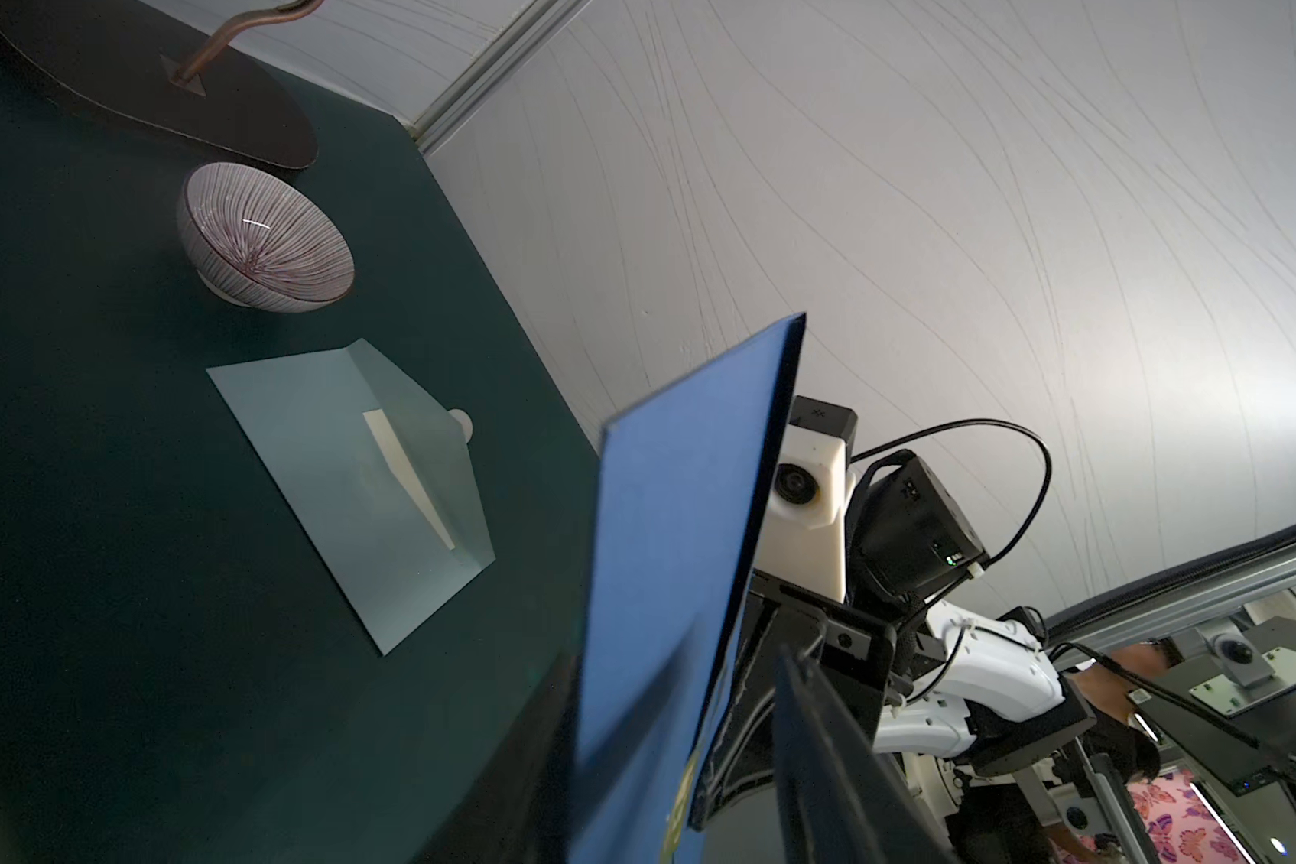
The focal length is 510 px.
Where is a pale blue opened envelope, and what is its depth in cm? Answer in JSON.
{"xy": [356, 485], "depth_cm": 39.4}
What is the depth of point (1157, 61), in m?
0.55
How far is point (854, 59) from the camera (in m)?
0.62
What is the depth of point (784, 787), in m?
0.08
